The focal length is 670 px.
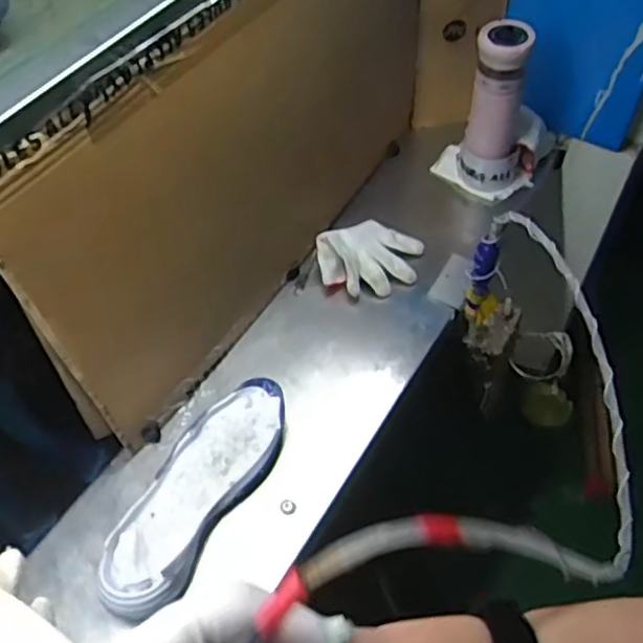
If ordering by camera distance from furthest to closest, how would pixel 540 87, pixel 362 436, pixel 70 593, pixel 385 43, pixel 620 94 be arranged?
pixel 540 87
pixel 620 94
pixel 385 43
pixel 362 436
pixel 70 593

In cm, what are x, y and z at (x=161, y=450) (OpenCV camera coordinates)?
(-18.4, 14.9, 77.2)

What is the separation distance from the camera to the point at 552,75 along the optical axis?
3.598ft

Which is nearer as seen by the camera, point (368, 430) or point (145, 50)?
point (145, 50)

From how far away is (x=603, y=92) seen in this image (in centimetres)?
102.8

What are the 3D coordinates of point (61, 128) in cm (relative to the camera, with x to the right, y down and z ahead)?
(-19.0, -14.1, 49.1)

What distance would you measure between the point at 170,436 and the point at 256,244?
25.9cm

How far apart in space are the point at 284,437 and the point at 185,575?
7.42 inches

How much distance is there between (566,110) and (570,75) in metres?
0.059

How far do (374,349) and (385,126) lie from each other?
388 millimetres

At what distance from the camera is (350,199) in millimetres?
1030

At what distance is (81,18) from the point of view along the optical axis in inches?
20.73

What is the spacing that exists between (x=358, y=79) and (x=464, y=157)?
0.234 metres

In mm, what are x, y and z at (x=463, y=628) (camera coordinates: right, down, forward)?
(65, 141, 307)

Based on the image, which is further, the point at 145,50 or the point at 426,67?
the point at 426,67

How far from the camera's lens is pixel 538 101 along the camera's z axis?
1146 mm

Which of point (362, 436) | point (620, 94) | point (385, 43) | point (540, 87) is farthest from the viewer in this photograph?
point (540, 87)

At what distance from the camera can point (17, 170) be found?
47.3cm

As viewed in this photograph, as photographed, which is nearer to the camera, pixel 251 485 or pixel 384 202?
pixel 251 485

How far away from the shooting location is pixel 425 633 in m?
0.305

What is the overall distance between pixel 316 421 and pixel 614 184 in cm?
70.9

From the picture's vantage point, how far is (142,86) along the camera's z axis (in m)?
0.536

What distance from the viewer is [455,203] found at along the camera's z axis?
111.5 centimetres
